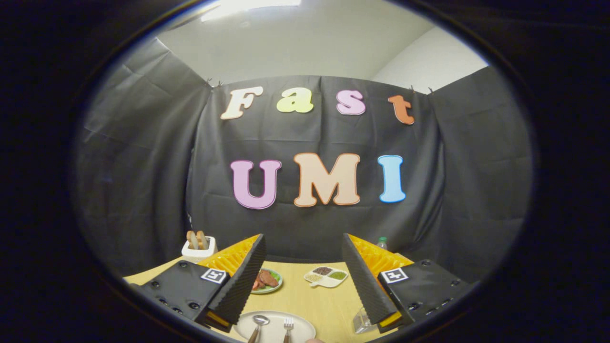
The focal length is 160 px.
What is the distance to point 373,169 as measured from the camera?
2.614 feet

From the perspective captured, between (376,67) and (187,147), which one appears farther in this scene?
(376,67)

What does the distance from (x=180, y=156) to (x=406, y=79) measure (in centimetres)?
210.3

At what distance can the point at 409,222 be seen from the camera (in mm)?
697

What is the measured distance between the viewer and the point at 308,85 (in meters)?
0.867

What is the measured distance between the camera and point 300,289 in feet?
1.449

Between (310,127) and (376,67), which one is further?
(376,67)

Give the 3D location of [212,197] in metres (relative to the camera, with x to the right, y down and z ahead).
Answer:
(-0.550, 0.131, 0.780)

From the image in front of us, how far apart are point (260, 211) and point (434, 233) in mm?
1023

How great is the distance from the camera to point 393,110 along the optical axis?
0.832 meters

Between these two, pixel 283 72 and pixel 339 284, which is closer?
pixel 339 284

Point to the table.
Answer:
[324, 302]

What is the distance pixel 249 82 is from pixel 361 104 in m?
0.816

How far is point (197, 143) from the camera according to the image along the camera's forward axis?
791 millimetres

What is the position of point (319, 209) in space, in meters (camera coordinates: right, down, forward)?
(0.059, 0.184, 0.777)

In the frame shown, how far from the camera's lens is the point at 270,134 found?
828mm

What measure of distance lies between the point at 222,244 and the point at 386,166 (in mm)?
1078

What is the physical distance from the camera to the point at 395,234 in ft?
2.314
